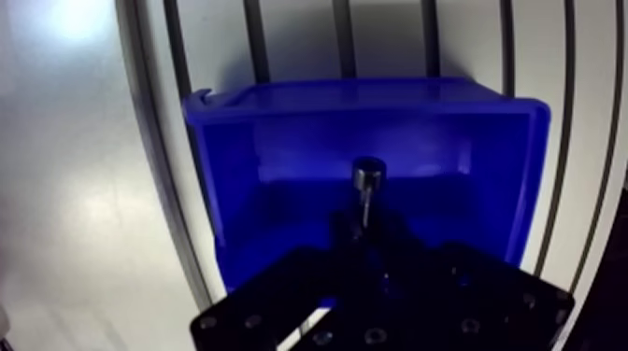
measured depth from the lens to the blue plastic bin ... 8.1 inches
